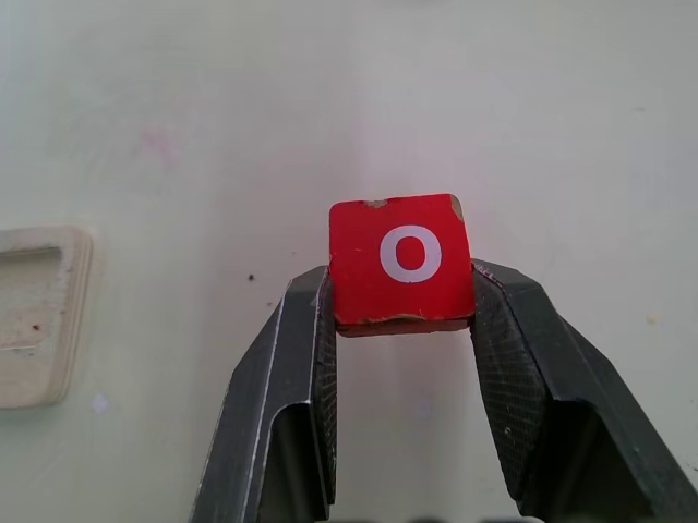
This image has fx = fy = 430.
depth from camera for pixel (374, 61)
[meters] -> Roughly 0.157 m
So how far away from us is the red letter block located at (400, 262) in this picture (meters)? -> Roughly 0.098 m
From this vantage point, how far off is pixel (123, 109) (meters)? -> Roughly 0.168 m
what is distance of pixel (351, 287) to the camera
[meters] -> Roughly 0.097 m
does the camera sit more than 0.17 m from pixel (347, 317) -> Nope
How much distance separates the camera from pixel (549, 353) (meters)? -> Roughly 0.064 m
Tell me if pixel (173, 295) is beyond 0.2 m from the camera. -> Nope
Estimate depth: pixel (399, 108). [meters] -> Roughly 0.149 m
